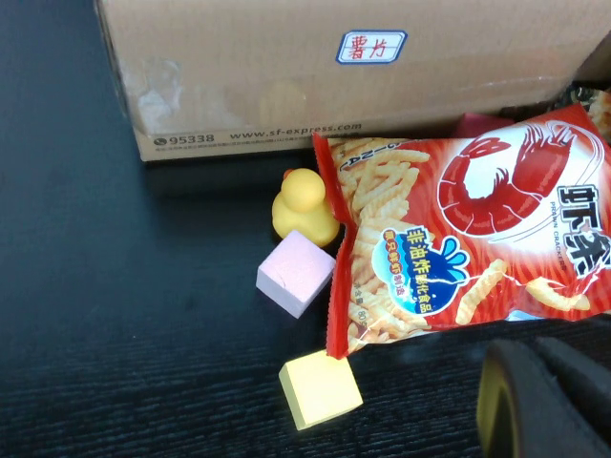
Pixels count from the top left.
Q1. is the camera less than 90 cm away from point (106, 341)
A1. yes

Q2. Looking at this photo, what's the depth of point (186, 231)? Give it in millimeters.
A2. Point (186, 231) sits about 404 mm away.

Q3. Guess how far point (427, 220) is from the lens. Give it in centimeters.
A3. Roughly 33.9 cm from the viewpoint.

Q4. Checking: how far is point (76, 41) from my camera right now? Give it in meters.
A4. It's 0.468 m away.

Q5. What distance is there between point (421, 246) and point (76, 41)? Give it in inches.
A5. About 12.9 in.

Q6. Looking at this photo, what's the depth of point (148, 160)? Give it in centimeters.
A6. Somewhere near 41.6 cm.

